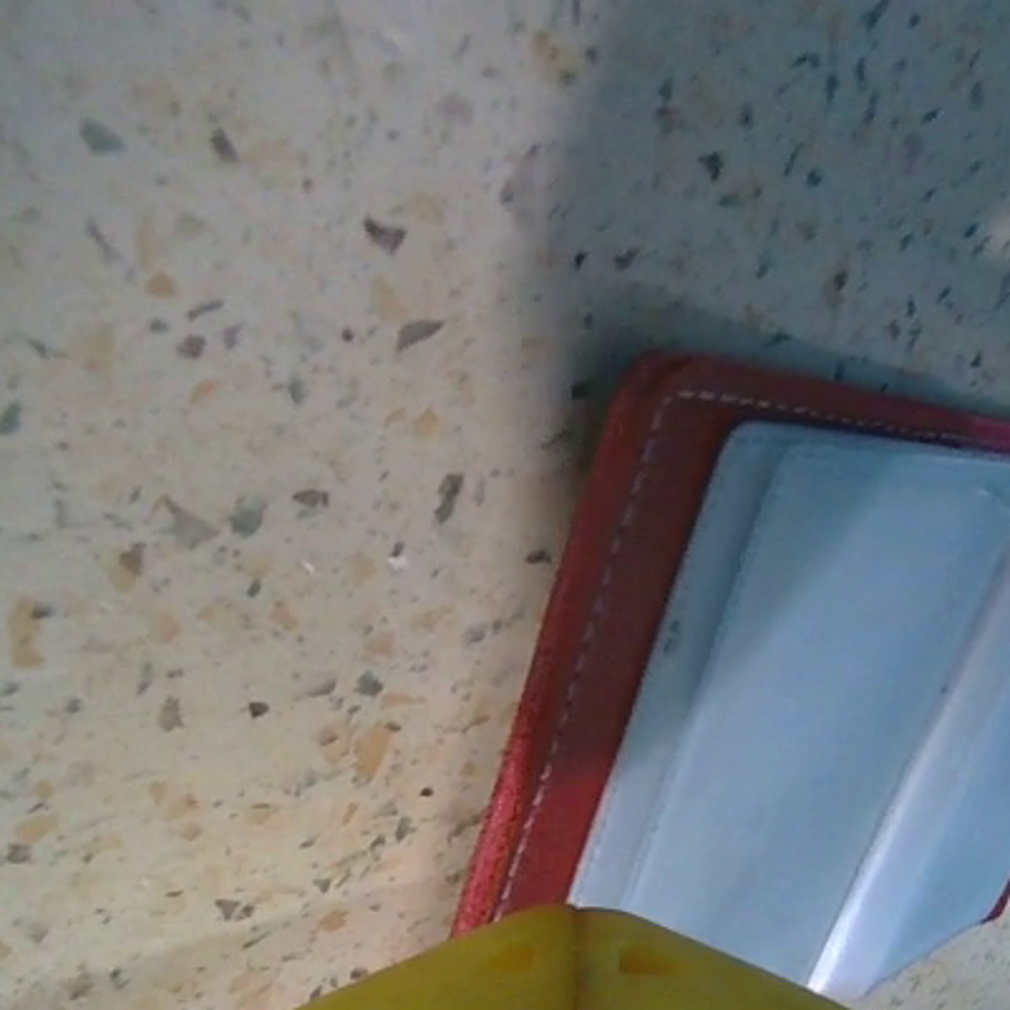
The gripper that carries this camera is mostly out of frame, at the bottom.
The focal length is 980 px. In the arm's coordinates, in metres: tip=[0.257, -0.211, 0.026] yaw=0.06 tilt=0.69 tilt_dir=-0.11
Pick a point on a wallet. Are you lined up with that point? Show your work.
Wallet: at (850, 615)
Spot straight below the gripper: (511, 896)
Offset right in the picture ≈ 0.049 m
Offset up in the picture ≈ 0.015 m
Picture right, in the arm's axes = (cos(yaw), sin(yaw)) = (cos(0.06), sin(0.06)) = (0.998, 0.060)
Picture up, in the arm's axes = (-sin(yaw), cos(yaw)) = (-0.060, 0.998)
Move = offset right × picture right + offset up × picture up = 0.049 × (0.998, 0.060) + 0.015 × (-0.060, 0.998) = (0.048, 0.018) m
New position = tip + move = (0.257, -0.211) + (0.048, 0.018) = (0.305, -0.193) m
Length of the move = √(0.048² + 0.018²) = 0.051 m
Lined up (within 0.02 m)? 0.051 ≥ 0.02, so no
